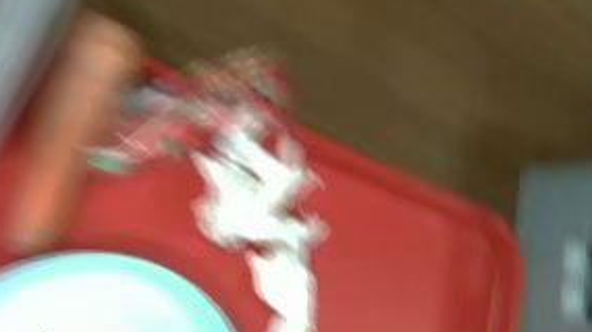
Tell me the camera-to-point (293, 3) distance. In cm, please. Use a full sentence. The depth of point (293, 3) is 48.3 centimetres.
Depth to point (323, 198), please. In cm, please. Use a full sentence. Along the camera's viewing axis, point (323, 198) is 47.0 centimetres out.
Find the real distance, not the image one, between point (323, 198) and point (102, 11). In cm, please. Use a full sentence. As the crow flies, point (323, 198) to point (102, 11) is 18.2 centimetres.
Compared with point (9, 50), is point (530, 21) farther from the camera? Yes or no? Yes
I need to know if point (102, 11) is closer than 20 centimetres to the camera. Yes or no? No
